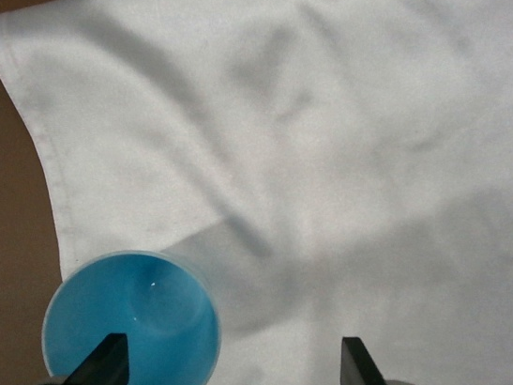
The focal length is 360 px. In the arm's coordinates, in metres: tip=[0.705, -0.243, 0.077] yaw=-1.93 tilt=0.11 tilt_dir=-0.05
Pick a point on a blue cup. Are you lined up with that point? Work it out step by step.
Blue cup: at (137, 295)
Where the gripper would land: (246, 312)
Error right in the image ~ -0.071 m
Error up in the image ~ 0.013 m
Image right, in the arm's axes = (cos(yaw), sin(yaw)) = (cos(-1.93), sin(-1.93)) = (-0.352, -0.936)
Image up, in the arm's axes = (-sin(yaw), cos(yaw)) = (0.936, -0.352)
Move = error right * image right + error up * image up = -0.071 * (-0.352, -0.936) + 0.013 * (0.936, -0.352) = (0.037, 0.062) m
New position = tip + move = (0.705, -0.243) + (0.037, 0.062) = (0.742, -0.181) m
Distance to move = sqrt(0.037**2 + 0.062**2) = 0.072 m
Lined up (within 0.02 m)? 0.072 >= 0.02, so no
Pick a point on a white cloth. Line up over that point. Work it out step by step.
White cloth: at (337, 147)
Where the gripper would land: (246, 312)
Error right in the image ~ 0.062 m
Error up in the image ~ 0.106 m
Image right, in the arm's axes = (cos(yaw), sin(yaw)) = (cos(-1.93), sin(-1.93)) = (-0.352, -0.936)
Image up, in the arm's axes = (-sin(yaw), cos(yaw)) = (0.936, -0.352)
Move = error right * image right + error up * image up = 0.062 * (-0.352, -0.936) + 0.106 * (0.936, -0.352) = (0.077, -0.095) m
New position = tip + move = (0.705, -0.243) + (0.077, -0.095) = (0.782, -0.338) m
Distance to move = sqrt(0.077**2 + (-0.095)**2) = 0.122 m
Lined up already (within 0.02 m)? 0.122 >= 0.02, so no
